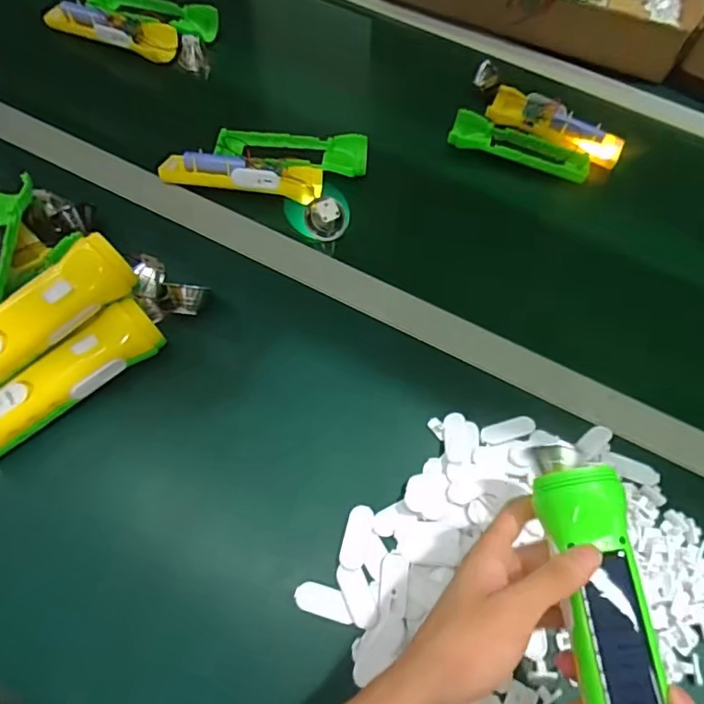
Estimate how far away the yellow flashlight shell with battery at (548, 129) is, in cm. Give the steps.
Edge pixels: (492, 97), (621, 153)
Real span ≈ 16.5 cm
Span in the image = √((621 − 492)² + (153 − 97)²) = 141 px
Focal length ≈ 540 px
Distance = focal length × real span ÷ span in the image = 540 × 16.5 ÷ 141 = 63.2 cm
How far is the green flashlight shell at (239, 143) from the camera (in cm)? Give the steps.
Edge pixels: (213, 151), (367, 156)
Real span ≈ 16.9 cm
Span in the image = √((367 − 213)² + (156 − 151)²) = 154 px
Distance = focal length × real span ÷ span in the image = 540 × 16.9 ÷ 154 = 59.3 cm
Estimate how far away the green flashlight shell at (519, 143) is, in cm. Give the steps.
Edge pixels: (452, 125), (591, 171)
Real span ≈ 16.8 cm
Span in the image = √((591 − 452)² + (171 − 125)²) = 146 px
Distance = focal length × real span ÷ span in the image = 540 × 16.8 ÷ 146 = 62.1 cm
